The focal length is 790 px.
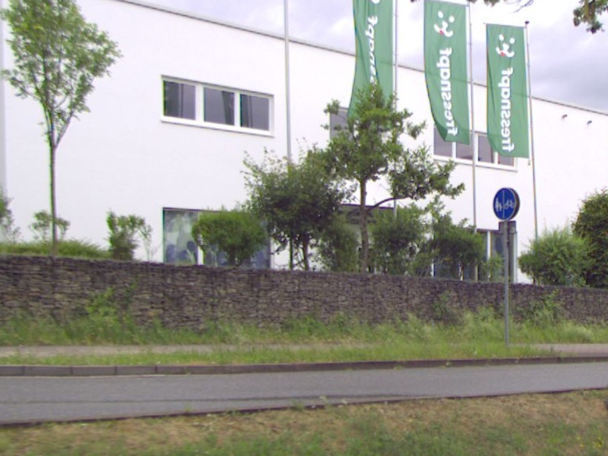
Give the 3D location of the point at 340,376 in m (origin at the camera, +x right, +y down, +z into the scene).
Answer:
(0.48, 1.86, 10.23)

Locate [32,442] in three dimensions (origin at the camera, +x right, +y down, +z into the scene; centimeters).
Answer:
(-177, 136, 537)

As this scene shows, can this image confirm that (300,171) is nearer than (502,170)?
Yes

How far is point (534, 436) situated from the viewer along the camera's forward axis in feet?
23.1

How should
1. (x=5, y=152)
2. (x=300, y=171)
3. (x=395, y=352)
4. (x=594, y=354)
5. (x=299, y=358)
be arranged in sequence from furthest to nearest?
(x=5, y=152)
(x=300, y=171)
(x=594, y=354)
(x=395, y=352)
(x=299, y=358)

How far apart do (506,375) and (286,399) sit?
4562 millimetres

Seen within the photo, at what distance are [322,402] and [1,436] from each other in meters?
2.66

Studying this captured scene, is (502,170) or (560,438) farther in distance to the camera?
(502,170)

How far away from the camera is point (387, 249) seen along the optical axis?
20.0m

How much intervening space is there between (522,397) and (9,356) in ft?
20.0

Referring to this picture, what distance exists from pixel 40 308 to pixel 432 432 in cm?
908

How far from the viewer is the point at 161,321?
50.4ft

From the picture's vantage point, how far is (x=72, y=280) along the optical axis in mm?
14598

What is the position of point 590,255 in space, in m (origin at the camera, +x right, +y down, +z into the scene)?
(9.07, 0.78, 24.15)

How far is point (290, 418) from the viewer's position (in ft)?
21.2

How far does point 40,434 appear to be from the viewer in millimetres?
5480

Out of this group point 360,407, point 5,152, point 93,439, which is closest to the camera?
point 93,439

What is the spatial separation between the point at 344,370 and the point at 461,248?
1101 cm

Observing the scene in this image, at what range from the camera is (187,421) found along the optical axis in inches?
239

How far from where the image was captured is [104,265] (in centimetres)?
1494

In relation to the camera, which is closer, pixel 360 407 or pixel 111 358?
pixel 360 407

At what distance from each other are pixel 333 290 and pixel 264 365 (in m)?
6.64

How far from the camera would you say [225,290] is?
16072 millimetres
